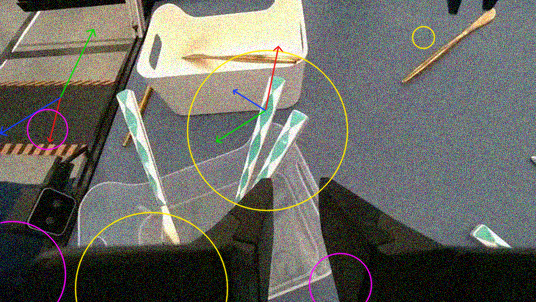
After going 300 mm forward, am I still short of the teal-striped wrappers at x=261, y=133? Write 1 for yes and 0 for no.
0
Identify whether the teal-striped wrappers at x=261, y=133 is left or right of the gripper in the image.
left
